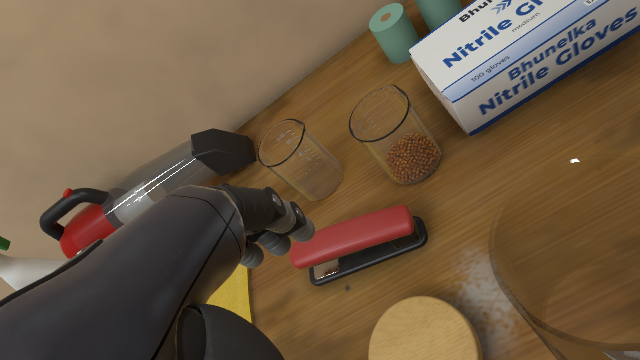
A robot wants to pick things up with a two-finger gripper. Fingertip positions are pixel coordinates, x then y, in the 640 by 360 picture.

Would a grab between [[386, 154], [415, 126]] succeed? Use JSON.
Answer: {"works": false, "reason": "too_narrow"}

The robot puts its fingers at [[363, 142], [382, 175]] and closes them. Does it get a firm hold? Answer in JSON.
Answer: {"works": true}

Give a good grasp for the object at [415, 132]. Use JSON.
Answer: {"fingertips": [[366, 166], [432, 125]]}

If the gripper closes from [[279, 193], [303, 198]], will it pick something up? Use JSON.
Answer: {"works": false, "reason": "misses"}

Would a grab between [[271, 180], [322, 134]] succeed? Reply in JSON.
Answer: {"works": true}

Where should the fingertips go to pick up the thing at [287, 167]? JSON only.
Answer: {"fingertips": [[281, 189], [327, 139]]}

